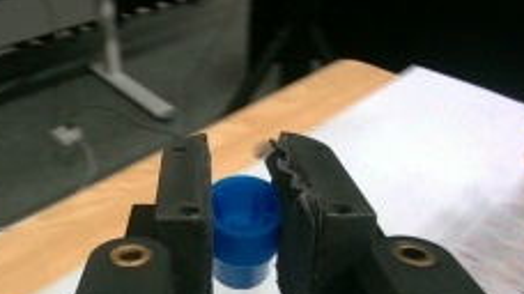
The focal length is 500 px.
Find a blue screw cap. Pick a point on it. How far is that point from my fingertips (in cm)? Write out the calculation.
Where the fingertips would meet: at (241, 190), depth: about 11.2 cm
Blue screw cap: at (247, 212), depth: about 9.3 cm
Ahead = object depth - fingertip depth = 9.3 - 11.2 = -1.9 cm
Right of the fingertips: about -0.1 cm
Down from the fingertips: about 0.3 cm
Total distance = sqrt(ahead^2 + right^2 + down^2) = sqrt((-1.9)^2 + (-0.1)^2 + 0.3^2) = 1.9 cm
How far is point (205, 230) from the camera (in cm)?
7.6
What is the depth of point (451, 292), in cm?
6.3
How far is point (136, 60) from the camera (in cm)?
203.0
